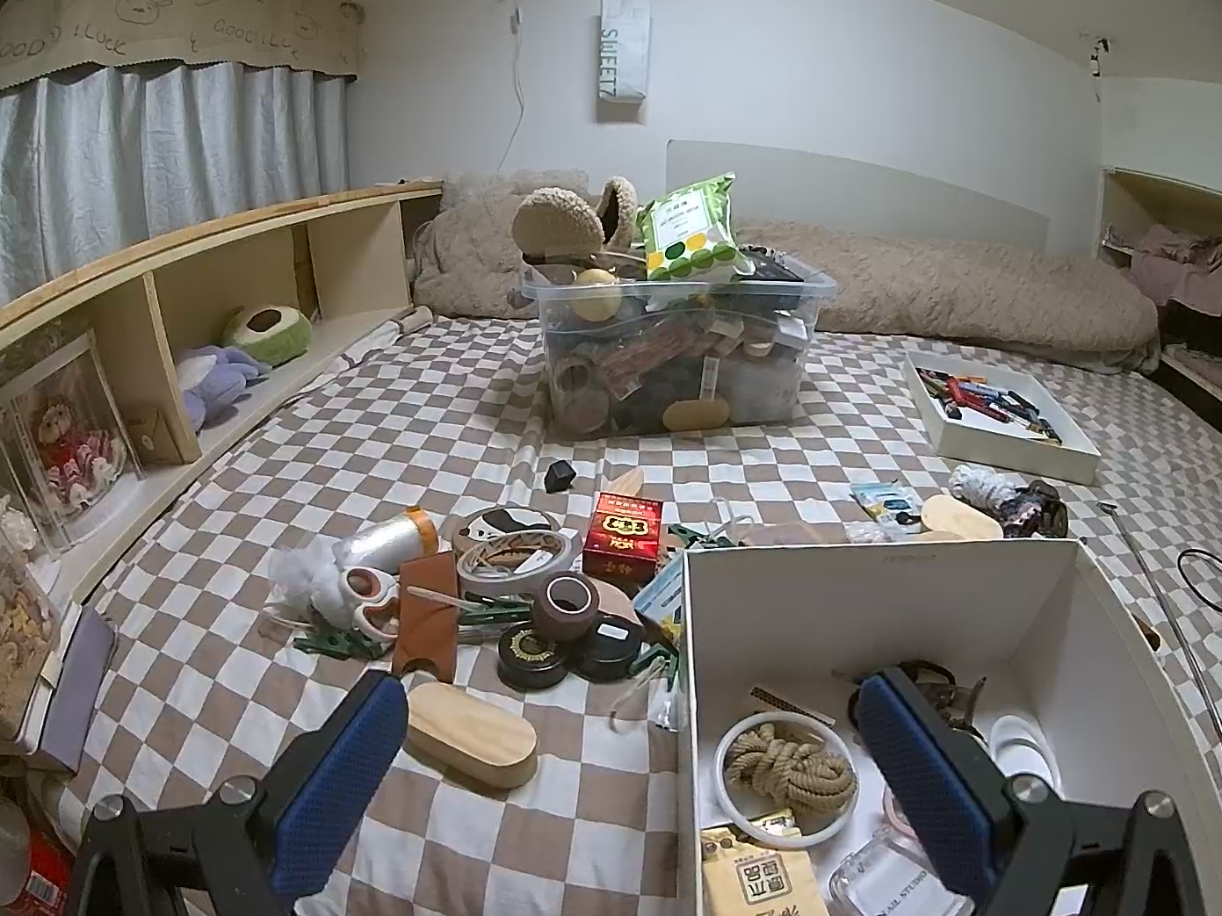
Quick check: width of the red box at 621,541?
Roughly 6 centimetres.
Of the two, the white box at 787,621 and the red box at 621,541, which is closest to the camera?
The white box, it seems.
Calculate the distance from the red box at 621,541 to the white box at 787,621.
Around 16 centimetres, point to point.
